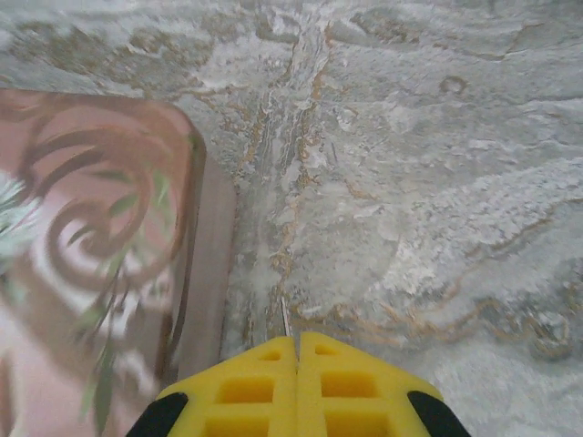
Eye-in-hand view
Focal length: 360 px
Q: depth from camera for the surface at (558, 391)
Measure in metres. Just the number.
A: 0.171
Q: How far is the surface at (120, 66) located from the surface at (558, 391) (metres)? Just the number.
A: 0.289
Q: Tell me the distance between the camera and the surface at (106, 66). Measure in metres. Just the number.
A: 0.205
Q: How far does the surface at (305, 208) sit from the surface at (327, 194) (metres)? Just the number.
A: 0.014
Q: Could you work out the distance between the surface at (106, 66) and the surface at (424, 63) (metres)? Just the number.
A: 0.183
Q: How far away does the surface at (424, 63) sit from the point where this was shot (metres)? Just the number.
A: 0.198
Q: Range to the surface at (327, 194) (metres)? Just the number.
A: 0.190
